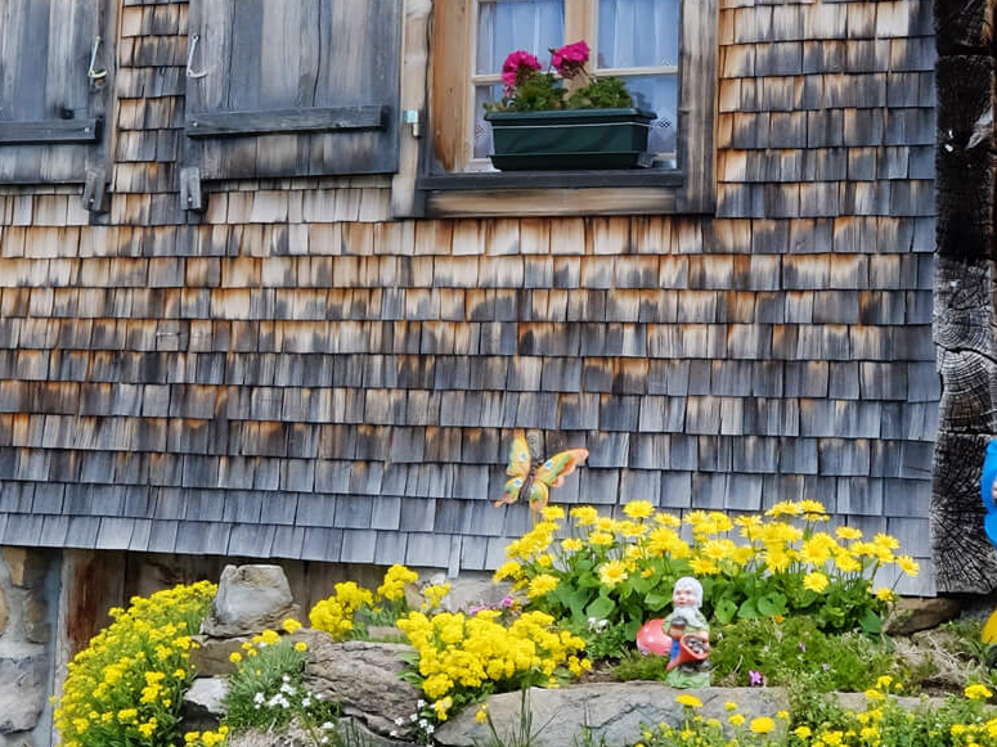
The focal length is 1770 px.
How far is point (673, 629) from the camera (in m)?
4.91
